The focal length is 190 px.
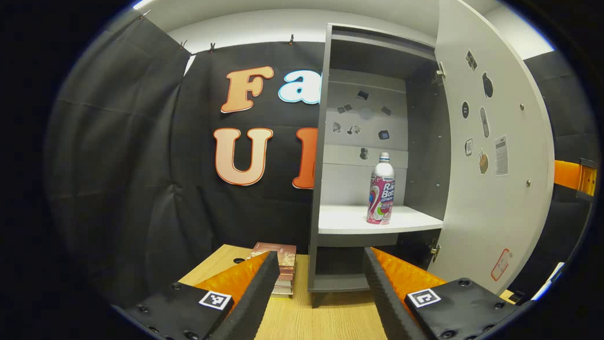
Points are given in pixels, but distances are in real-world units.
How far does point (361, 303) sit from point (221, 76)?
1.37 m

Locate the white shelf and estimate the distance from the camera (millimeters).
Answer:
(354, 221), 442 millimeters

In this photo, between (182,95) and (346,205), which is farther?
(182,95)

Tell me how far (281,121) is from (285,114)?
0.04 meters

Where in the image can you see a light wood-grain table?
(325, 323)

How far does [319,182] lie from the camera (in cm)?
38.7

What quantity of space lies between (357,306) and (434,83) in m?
0.86

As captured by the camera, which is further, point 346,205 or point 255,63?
point 255,63

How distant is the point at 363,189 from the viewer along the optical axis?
0.66 meters

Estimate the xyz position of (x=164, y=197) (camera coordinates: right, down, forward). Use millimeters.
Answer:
(-722, 162, 760)

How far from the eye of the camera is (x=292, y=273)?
491 mm

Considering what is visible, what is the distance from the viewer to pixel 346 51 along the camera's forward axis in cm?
45.8

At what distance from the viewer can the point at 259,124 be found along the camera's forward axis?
874 millimetres

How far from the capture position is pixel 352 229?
38.2cm

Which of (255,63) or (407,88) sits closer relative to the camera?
(407,88)

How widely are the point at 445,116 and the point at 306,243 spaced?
83.9cm

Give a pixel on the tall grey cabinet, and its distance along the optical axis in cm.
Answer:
[377, 132], 66.2 cm

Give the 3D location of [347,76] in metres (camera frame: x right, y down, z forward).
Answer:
(0.182, -0.447, 0.672)

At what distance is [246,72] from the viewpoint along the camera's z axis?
883 mm

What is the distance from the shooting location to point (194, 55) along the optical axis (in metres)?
0.87
